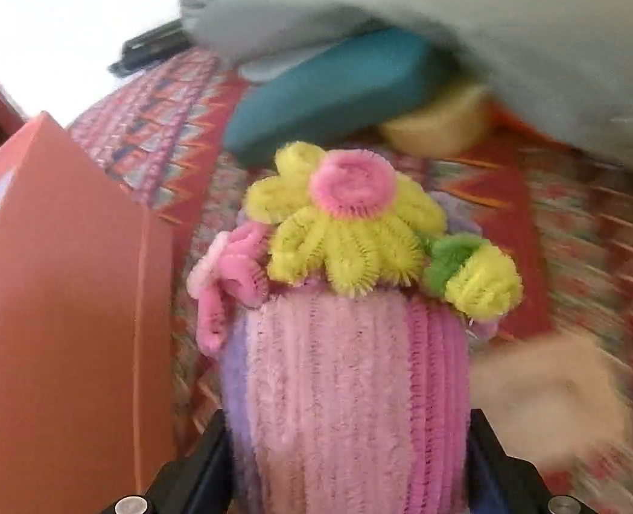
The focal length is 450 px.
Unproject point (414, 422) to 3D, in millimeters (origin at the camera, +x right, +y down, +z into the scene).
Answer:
(18, 31, 80)

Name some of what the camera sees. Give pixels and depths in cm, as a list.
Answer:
- teal case (336,91): 25.2 cm
- orange box (52,326): 16.4 cm
- pink pipe-cleaner flower pot (348,411): 8.0 cm

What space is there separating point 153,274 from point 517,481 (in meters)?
0.221

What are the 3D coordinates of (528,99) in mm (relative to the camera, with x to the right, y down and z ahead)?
(92, -72, 177)

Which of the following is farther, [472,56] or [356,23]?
[356,23]

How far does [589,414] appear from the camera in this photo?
0.143m

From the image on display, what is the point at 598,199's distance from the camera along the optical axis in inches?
7.65

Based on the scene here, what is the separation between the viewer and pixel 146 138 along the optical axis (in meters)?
0.405

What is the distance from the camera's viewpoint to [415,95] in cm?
23.6

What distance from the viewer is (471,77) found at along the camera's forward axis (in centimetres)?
23.7

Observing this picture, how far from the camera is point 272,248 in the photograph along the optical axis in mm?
86

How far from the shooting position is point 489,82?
19.8cm

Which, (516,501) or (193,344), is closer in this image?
(516,501)

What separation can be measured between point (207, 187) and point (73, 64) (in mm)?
553

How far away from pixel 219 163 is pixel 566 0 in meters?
0.256

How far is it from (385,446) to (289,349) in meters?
0.026

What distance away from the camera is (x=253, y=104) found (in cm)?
30.2

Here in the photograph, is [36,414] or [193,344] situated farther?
[193,344]
